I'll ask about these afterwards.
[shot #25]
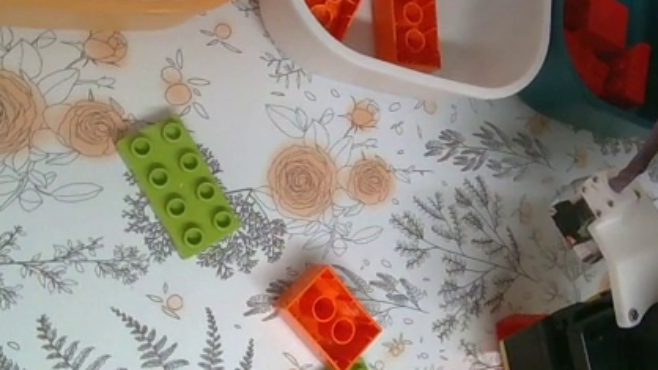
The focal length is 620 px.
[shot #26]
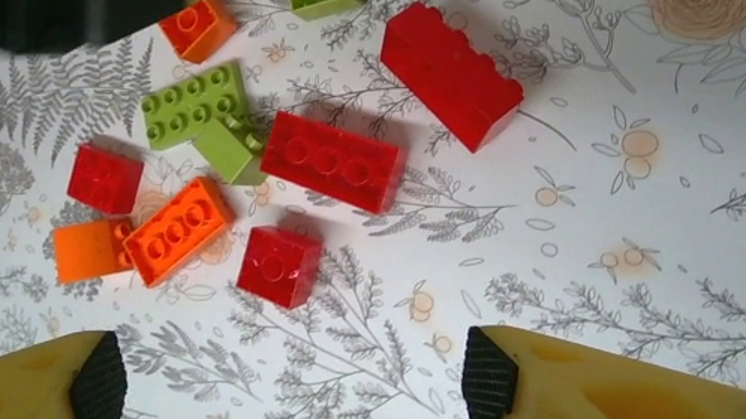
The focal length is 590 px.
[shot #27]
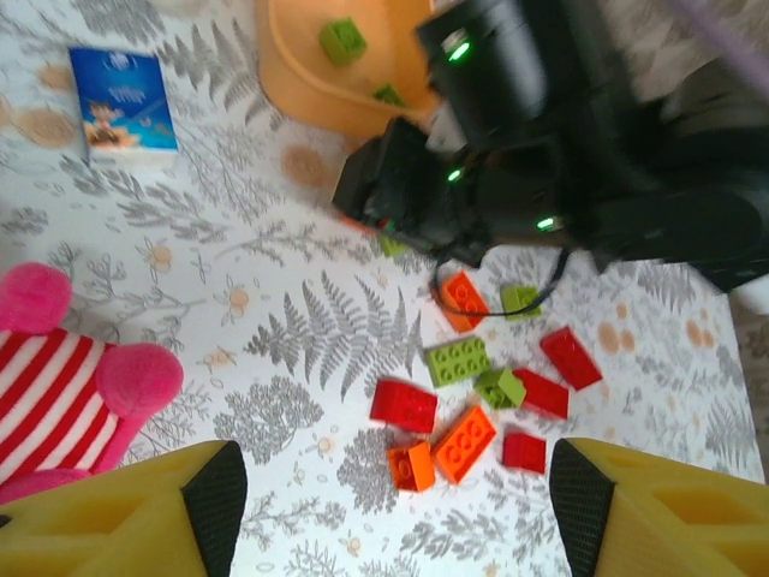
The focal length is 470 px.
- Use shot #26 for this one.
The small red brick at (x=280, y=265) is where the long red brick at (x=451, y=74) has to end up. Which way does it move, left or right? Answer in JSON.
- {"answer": "left"}
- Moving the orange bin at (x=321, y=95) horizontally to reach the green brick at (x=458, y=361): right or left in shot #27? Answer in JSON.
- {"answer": "right"}
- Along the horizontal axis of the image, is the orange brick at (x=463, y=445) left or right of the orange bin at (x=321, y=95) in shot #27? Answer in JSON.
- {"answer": "right"}
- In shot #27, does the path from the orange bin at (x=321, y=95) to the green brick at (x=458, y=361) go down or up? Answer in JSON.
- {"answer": "down"}
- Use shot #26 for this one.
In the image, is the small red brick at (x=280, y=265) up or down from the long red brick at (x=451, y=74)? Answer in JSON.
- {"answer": "down"}
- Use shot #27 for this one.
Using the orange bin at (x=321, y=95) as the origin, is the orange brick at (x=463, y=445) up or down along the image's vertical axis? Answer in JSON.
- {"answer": "down"}
